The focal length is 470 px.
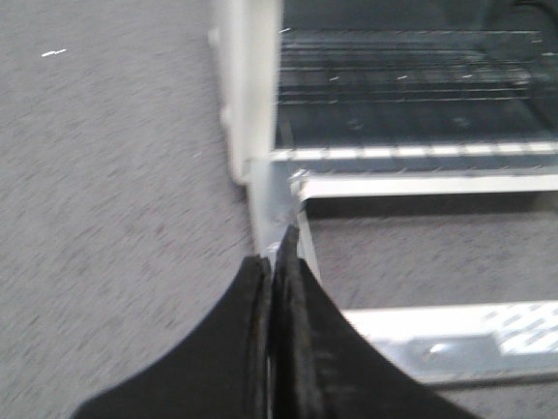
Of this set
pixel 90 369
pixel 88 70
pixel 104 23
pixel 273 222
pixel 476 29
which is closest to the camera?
pixel 90 369

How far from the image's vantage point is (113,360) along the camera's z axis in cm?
27.2

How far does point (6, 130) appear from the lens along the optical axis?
1.300 ft

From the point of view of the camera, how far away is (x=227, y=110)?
0.357 metres

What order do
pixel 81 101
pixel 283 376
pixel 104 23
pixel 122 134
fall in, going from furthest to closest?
pixel 104 23, pixel 81 101, pixel 122 134, pixel 283 376

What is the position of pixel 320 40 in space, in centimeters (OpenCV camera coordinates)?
(4.1, -16.7, 46.0)

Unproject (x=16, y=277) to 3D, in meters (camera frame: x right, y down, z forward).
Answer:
(-0.164, 0.042, 0.303)

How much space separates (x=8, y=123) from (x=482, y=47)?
0.447 meters

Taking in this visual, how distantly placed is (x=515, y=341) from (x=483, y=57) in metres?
0.312

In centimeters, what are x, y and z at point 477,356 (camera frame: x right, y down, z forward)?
(10.4, 7.7, 25.4)

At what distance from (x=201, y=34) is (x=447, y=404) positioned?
53.6 centimetres

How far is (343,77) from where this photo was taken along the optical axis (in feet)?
1.425

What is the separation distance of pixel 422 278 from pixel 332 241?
0.215ft

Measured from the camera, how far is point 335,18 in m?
0.488

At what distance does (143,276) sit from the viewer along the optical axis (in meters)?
0.310

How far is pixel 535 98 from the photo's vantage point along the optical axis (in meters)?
0.441

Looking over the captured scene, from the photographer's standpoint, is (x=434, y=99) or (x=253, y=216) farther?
(x=434, y=99)

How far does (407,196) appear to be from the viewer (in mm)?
380

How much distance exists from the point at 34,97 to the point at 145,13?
0.196 meters

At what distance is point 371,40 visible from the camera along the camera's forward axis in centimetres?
47.1

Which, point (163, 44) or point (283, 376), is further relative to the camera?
point (163, 44)

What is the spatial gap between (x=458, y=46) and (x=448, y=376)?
35.0cm

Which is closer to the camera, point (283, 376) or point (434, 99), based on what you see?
point (283, 376)
